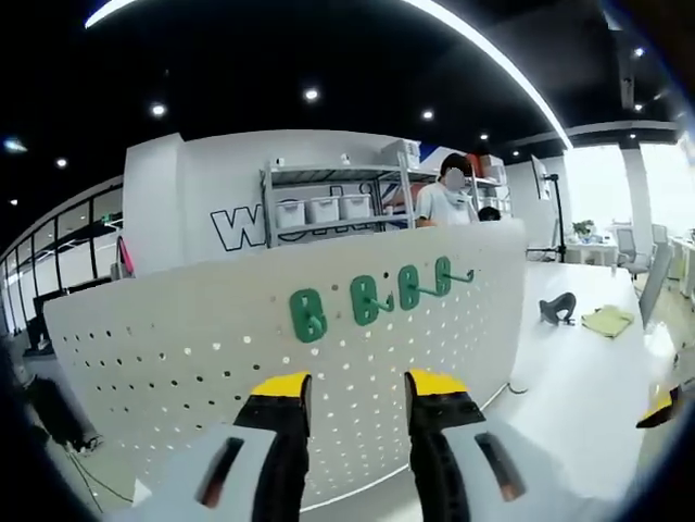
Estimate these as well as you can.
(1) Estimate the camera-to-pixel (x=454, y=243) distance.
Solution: 9.8 inches
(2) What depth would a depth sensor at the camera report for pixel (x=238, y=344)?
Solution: 6.0 inches
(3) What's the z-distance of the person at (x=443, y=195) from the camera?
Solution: 60.7 inches
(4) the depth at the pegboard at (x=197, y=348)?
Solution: 5.4 inches
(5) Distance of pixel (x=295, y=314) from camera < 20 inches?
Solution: yes
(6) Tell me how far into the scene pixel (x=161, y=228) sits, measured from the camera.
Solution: 64.9 inches
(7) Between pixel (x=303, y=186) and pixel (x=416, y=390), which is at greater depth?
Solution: pixel (x=303, y=186)
